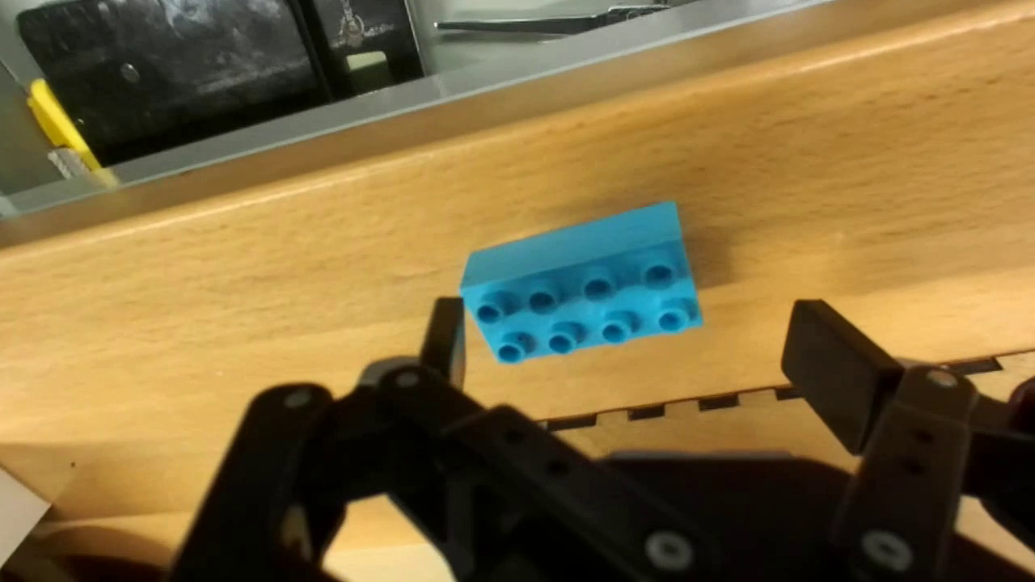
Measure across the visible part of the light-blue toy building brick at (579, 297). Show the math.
Physical size ≈ 3.7 cm
Endpoints: (563, 228), (591, 348)
Apparent size = sqrt((591 - 563)^2 + (348 - 228)^2) = 123 px
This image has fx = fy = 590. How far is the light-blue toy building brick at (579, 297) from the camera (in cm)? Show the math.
Distance from the camera = focal length * physical size / apparent size = 590 * 3.7 / 123 = 17.7 cm
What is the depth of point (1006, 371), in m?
0.200
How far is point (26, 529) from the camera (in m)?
0.327
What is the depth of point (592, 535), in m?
0.070
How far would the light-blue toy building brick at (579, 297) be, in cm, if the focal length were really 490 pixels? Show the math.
Distance from the camera = focal length * physical size / apparent size = 490 * 3.7 / 123 = 14.7 cm
